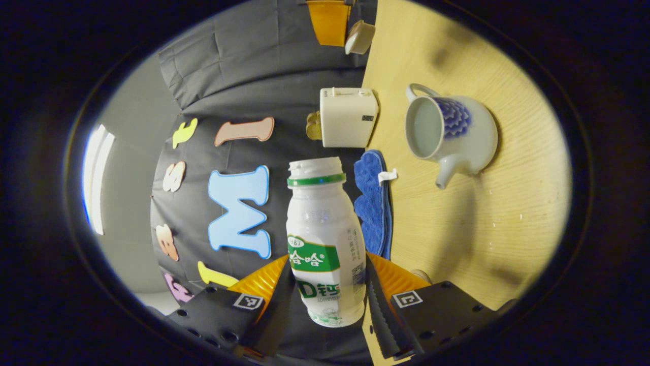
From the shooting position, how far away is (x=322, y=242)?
0.088 metres

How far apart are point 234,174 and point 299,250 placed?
0.672 metres

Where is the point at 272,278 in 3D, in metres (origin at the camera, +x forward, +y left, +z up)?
(0.091, 0.037, -0.072)

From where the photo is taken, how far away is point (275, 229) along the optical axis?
0.590 m

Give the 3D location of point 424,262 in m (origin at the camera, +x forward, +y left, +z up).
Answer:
(0.206, -0.162, -0.143)

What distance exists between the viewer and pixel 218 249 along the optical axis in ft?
1.858

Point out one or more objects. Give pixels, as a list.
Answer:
- water bottle (325,244)
- teapot (452,134)

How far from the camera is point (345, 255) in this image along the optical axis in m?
0.092

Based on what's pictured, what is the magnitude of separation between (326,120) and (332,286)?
1.440ft

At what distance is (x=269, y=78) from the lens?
67.9 centimetres

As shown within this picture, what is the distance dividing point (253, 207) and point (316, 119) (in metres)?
0.448

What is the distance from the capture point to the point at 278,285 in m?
0.084

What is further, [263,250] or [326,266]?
[263,250]

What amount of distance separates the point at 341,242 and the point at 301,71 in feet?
3.078

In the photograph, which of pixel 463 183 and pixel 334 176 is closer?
pixel 334 176

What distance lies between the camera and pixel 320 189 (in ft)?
0.312

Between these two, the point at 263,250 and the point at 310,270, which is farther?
the point at 263,250

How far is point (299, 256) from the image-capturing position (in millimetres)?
93
